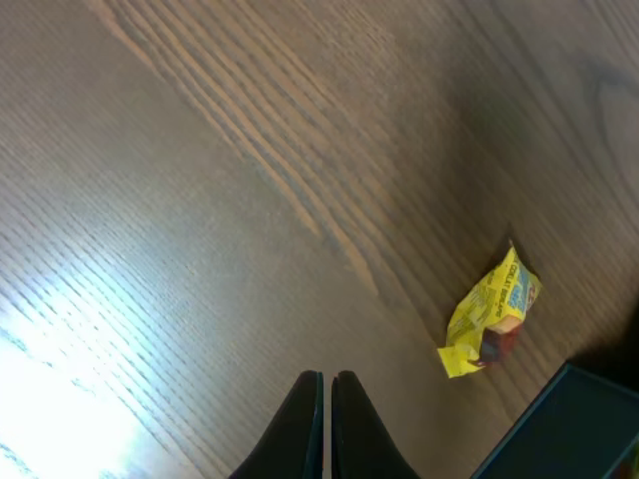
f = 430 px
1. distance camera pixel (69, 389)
11.4 inches
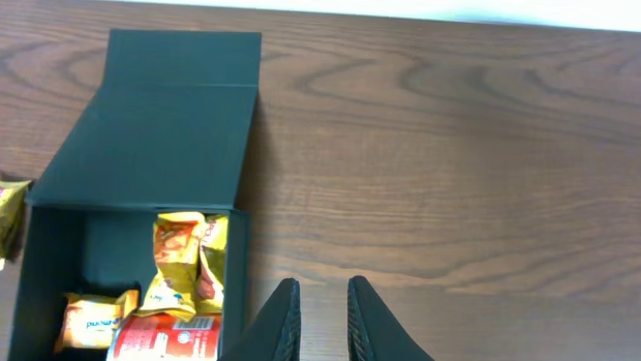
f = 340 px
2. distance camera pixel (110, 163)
13.7 inches
